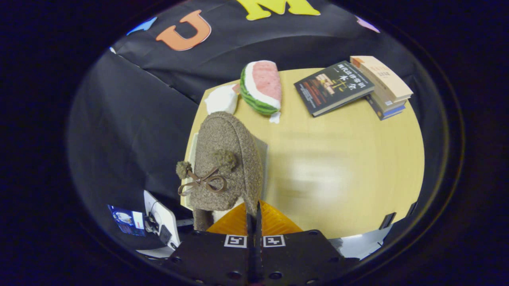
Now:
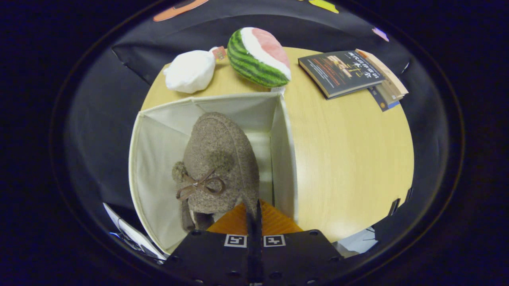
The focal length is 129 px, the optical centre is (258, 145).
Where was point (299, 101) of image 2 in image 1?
[290, 121]
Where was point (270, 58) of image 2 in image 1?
[262, 95]
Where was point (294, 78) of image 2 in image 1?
[290, 101]
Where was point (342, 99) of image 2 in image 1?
[329, 115]
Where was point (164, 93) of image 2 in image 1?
[206, 115]
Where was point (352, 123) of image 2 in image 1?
[336, 135]
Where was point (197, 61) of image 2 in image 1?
[223, 98]
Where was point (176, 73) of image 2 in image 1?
[211, 105]
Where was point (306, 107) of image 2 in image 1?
[295, 126]
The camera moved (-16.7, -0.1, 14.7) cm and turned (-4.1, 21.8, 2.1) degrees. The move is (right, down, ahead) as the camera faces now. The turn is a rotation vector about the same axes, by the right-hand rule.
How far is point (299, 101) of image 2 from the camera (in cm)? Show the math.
In image 1: (290, 121)
Lens distortion: too large to triangulate
Depth: about 30.2 cm
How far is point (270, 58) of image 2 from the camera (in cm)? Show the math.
In image 1: (262, 95)
Lens distortion: too large to triangulate
Depth: about 20.9 cm
